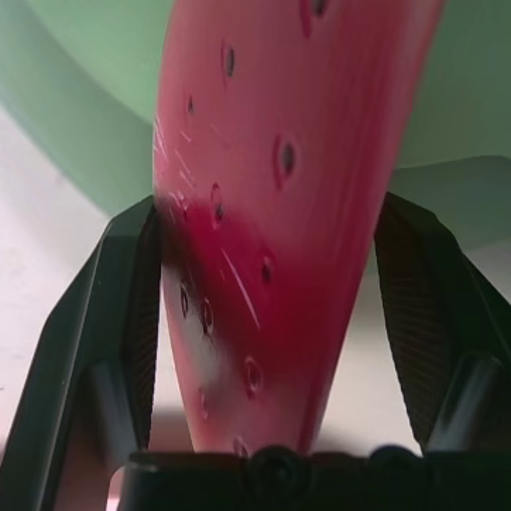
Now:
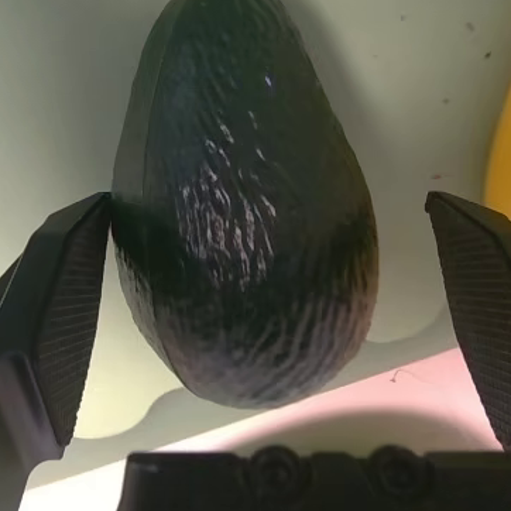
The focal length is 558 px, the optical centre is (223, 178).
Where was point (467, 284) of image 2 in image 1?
on the gripper
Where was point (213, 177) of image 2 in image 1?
out of view
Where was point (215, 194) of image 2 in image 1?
out of view
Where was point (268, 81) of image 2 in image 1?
out of view
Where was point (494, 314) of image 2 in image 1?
on the gripper
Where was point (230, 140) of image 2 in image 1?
out of view
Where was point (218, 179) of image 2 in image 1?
out of view
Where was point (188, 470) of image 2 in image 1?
on the gripper
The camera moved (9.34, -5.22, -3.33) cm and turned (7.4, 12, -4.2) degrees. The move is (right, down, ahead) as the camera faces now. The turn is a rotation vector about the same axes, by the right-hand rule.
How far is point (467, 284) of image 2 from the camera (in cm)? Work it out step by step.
In image 1: it moves with the camera, so can't triangulate
Depth by eye ≈ 10.9 cm
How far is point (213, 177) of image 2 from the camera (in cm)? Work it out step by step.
In image 1: out of view, so can't triangulate
Depth by eye ≈ 10.7 cm
